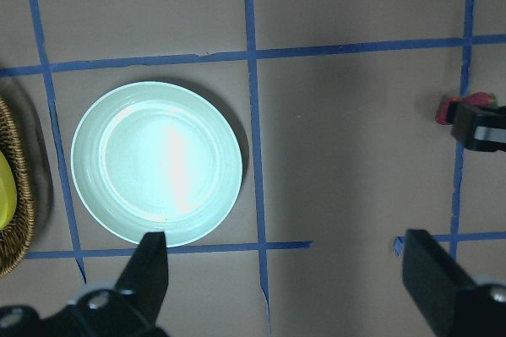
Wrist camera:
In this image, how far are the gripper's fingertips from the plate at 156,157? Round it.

About 0.34 m.

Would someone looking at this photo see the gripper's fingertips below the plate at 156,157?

Yes.

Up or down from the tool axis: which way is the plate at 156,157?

Down.

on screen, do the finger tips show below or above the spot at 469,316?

Above.

